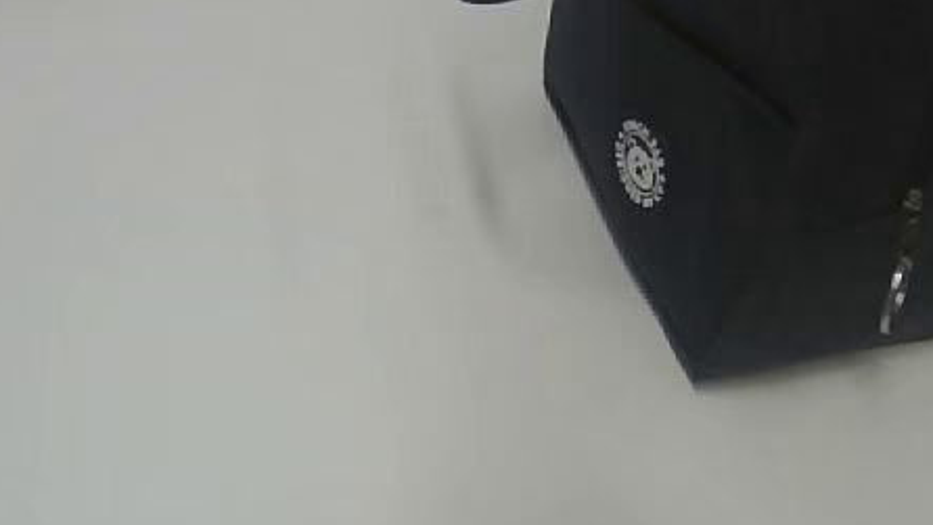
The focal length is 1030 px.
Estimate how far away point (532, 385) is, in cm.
42.8
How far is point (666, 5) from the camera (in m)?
0.344
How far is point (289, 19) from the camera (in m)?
0.610
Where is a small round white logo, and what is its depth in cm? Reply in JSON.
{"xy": [641, 162], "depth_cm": 39.9}
